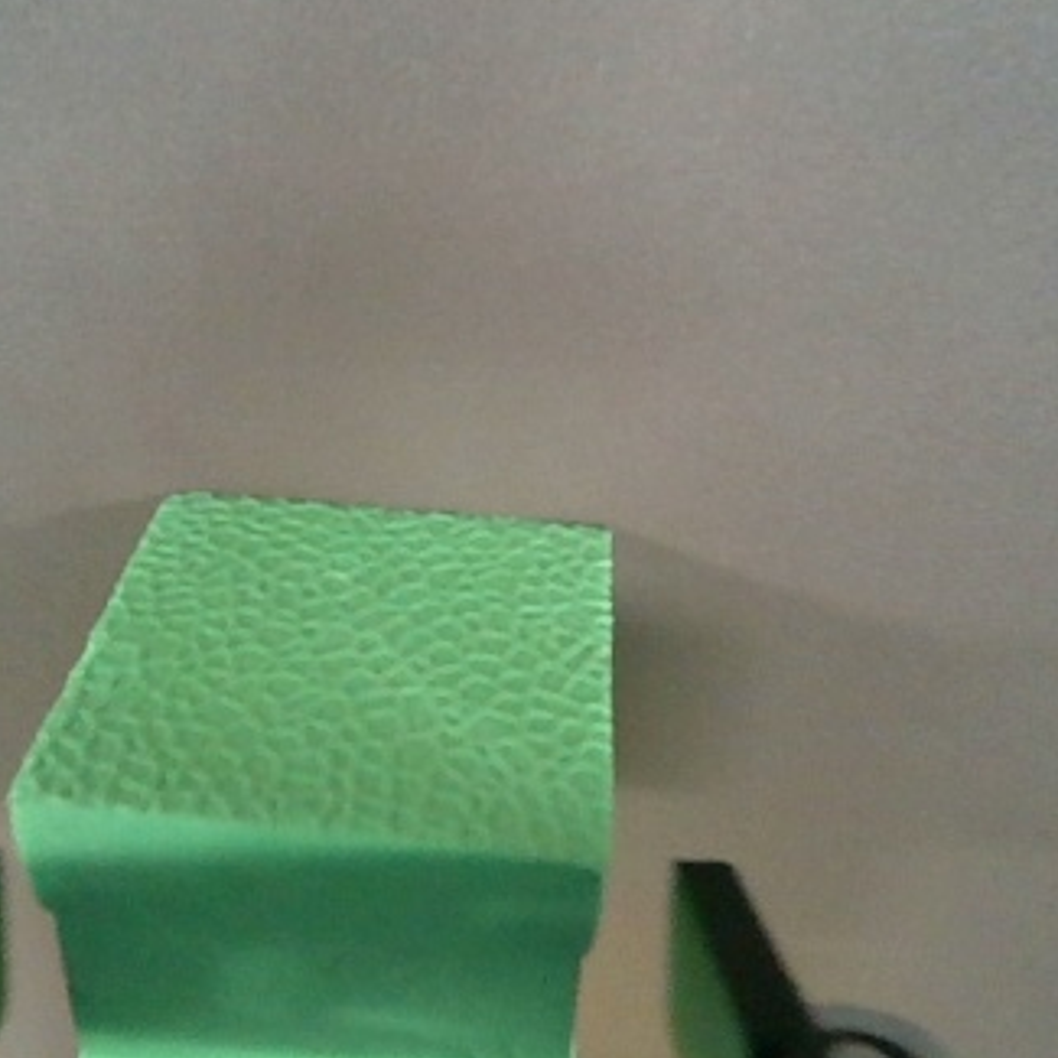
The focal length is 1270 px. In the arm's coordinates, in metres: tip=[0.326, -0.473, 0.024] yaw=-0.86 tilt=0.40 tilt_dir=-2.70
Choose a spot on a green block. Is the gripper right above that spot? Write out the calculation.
Green block: pixel (327, 870)
Spot straight below the gripper: (338, 936)
Gap right in the picture ≈ 0.004 m
Gap up in the picture ≈ 0.036 m
Picture right, in the arm's axes = (cos(yaw), sin(yaw)) = (cos(-0.86), sin(-0.86)) = (0.652, -0.758)
Picture up, in the arm's axes = (-sin(yaw), cos(yaw)) = (0.758, 0.652)
Move = gap right × picture right + gap up × picture up = 0.004 × (0.652, -0.758) + 0.036 × (0.758, 0.652) = (0.030, 0.020) m
New position = tip + move = (0.326, -0.473) + (0.030, 0.020) = (0.356, -0.453) m
Distance to move = √(0.030² + 0.020²) = 0.036 m
Lined up (within 0.02 m)? 0.036 ≥ 0.02, so no
